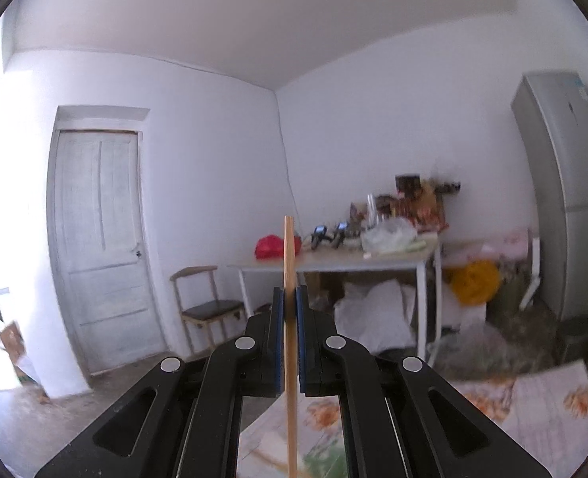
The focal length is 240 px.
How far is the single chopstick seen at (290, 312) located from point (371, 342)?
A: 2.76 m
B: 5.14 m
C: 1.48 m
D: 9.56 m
C
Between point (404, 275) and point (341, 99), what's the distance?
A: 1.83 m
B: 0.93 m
A
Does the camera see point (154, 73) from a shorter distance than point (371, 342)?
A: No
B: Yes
A
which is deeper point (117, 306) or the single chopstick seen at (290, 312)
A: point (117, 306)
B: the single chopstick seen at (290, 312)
A
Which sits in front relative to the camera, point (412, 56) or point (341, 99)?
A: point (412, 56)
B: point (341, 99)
A
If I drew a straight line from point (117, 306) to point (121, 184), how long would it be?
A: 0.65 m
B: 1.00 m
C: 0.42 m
B
